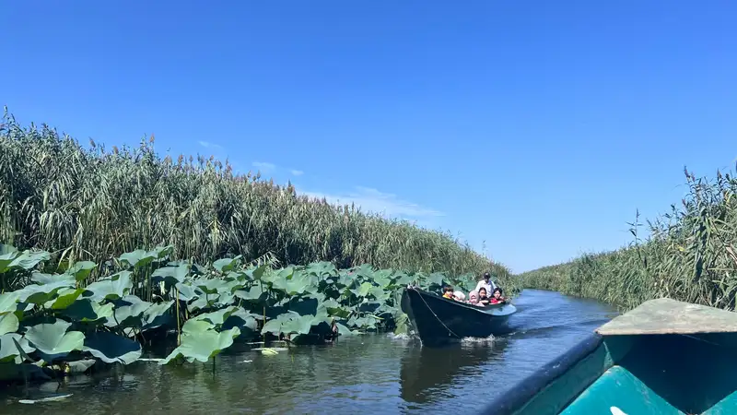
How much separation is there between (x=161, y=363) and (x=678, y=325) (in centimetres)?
598

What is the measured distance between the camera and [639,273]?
37.9 feet

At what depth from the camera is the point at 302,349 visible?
9117mm

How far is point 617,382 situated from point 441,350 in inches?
244

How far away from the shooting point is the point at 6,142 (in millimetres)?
10141

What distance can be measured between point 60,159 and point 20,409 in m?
7.17

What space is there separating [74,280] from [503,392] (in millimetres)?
5702

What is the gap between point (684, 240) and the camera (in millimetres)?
8688

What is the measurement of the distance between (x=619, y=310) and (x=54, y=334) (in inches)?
560

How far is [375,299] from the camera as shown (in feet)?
41.5

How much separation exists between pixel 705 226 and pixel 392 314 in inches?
265

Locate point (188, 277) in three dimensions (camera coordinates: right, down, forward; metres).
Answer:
(-3.30, 1.27, 9.68)

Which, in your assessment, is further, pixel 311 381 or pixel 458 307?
pixel 458 307

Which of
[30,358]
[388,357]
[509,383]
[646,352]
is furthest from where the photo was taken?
[388,357]

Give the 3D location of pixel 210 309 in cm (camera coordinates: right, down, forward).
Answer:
(-273, 176, 912)

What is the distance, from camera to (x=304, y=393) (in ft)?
21.1

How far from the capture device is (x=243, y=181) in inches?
647

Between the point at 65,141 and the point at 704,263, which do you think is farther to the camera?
the point at 65,141

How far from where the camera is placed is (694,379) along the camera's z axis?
13.8ft

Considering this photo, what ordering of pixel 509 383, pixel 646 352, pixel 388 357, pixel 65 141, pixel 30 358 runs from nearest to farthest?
pixel 646 352, pixel 30 358, pixel 509 383, pixel 388 357, pixel 65 141

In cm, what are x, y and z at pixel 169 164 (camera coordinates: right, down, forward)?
(-507, -109, 1344)

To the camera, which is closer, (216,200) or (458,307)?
(458,307)

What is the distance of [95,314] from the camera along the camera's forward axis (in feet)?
20.6
